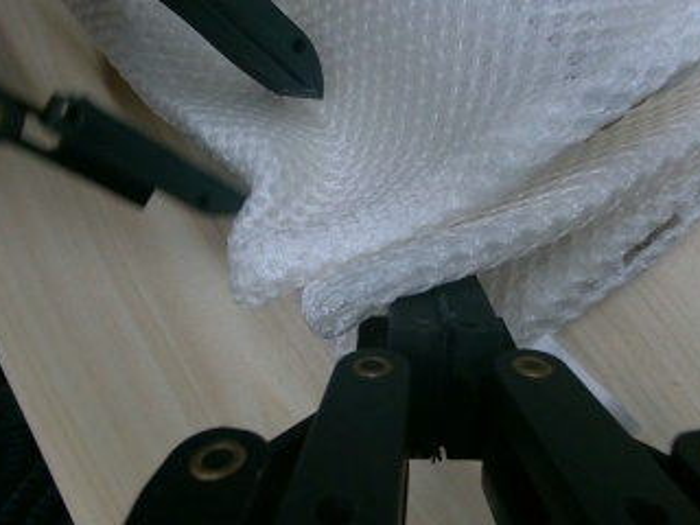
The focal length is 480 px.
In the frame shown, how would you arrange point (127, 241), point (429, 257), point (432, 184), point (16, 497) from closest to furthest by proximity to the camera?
point (429, 257)
point (432, 184)
point (127, 241)
point (16, 497)

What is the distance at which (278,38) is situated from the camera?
105mm

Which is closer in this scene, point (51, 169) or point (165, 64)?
point (165, 64)

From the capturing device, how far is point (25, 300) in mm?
150

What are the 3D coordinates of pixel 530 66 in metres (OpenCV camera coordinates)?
(0.038, -0.041, 0.097)

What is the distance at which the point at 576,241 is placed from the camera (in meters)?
0.095

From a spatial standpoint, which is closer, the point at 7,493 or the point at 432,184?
the point at 432,184

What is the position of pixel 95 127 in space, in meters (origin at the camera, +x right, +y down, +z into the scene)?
(-0.050, -0.027, 0.097)

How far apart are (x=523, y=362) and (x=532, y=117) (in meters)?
0.060

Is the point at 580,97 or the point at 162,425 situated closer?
the point at 580,97

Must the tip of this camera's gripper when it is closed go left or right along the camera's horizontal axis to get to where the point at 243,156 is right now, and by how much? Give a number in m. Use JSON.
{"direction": "left", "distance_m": 0.043}

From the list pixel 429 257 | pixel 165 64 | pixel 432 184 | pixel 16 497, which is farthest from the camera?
pixel 16 497

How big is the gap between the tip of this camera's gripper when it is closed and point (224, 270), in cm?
5.7

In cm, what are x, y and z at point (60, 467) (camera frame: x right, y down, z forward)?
(-8.1, 5.7, 13.8)

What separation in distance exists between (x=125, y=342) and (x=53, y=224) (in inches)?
1.80

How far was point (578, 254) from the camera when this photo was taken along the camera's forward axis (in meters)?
0.095

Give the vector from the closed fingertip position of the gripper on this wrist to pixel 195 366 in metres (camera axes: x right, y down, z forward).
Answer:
(-0.059, 0.020, 0.021)

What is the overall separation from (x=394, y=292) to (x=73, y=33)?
0.152m

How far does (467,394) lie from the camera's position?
65mm

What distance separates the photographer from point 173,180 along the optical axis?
0.350 ft

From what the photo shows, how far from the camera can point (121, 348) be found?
13.9 centimetres

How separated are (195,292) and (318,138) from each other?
5.7cm

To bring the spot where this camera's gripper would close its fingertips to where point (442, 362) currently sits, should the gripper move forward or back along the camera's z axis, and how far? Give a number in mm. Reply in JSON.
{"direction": "back", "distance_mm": 46}

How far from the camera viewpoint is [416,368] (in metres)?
0.066

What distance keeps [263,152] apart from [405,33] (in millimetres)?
42

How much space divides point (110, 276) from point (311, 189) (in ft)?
0.246

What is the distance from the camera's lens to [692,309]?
102mm
